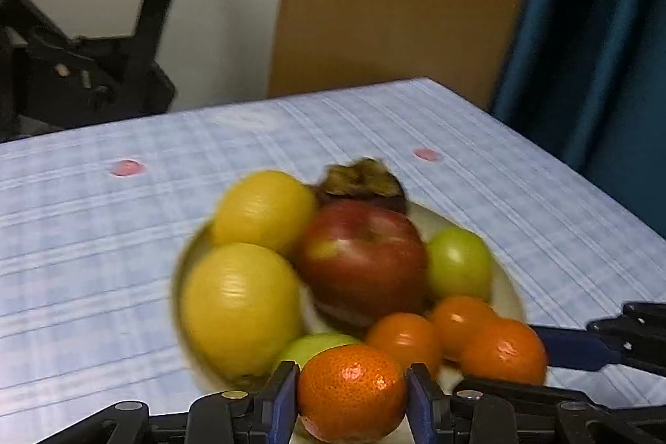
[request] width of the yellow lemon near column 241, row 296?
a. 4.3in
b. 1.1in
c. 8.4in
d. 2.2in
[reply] d
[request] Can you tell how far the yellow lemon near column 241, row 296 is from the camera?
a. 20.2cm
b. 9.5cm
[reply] a
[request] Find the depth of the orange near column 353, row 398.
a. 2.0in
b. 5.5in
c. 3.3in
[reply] b
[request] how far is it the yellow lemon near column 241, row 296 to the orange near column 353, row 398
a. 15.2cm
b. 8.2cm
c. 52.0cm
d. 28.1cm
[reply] b
